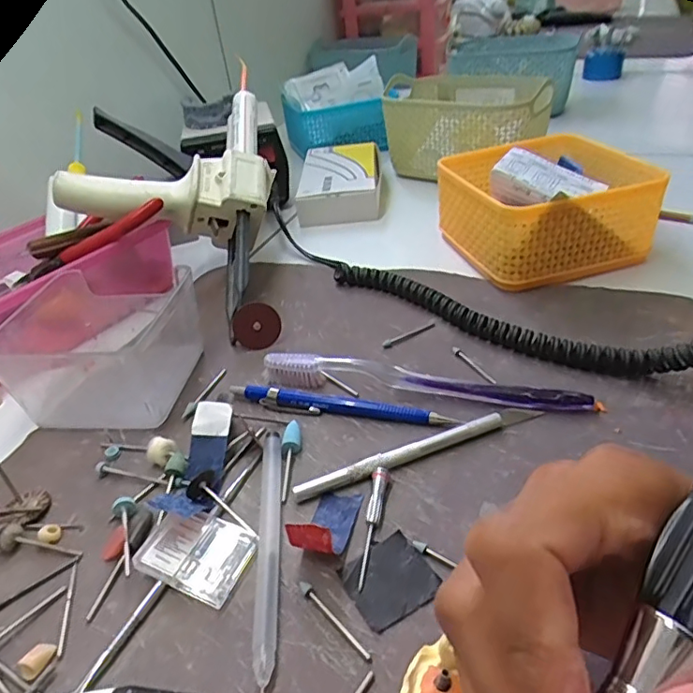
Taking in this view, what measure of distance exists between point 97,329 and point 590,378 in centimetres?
32.3

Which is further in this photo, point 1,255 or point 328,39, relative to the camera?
point 328,39

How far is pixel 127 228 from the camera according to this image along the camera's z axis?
1.333 ft

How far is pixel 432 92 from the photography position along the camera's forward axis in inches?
25.25

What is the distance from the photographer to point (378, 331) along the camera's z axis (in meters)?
0.39

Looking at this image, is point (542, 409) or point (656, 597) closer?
point (656, 597)

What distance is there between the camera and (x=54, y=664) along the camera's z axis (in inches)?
8.65

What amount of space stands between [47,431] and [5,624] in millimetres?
124

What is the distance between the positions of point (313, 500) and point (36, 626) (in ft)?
0.42

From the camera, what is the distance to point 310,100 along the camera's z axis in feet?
2.34

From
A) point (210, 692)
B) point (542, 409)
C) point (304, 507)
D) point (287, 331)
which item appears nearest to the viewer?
point (210, 692)

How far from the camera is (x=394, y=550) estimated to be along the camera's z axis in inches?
9.63

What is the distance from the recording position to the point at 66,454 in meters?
0.32

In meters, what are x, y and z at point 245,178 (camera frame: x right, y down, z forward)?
(-0.077, -0.129, 0.426)

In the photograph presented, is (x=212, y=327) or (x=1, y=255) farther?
(x=1, y=255)

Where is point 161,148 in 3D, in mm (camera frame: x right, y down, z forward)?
(-147, -158, 443)

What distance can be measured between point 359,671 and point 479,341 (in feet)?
0.70

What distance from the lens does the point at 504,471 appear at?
10.81 inches

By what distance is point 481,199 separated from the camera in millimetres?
396

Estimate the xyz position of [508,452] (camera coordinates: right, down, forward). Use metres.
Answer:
(0.083, 0.054, 0.283)

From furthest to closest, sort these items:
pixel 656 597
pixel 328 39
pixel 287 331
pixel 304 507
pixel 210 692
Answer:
pixel 328 39 > pixel 287 331 > pixel 304 507 > pixel 210 692 > pixel 656 597

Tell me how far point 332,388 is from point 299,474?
69 mm

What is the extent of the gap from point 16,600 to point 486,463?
0.739 ft
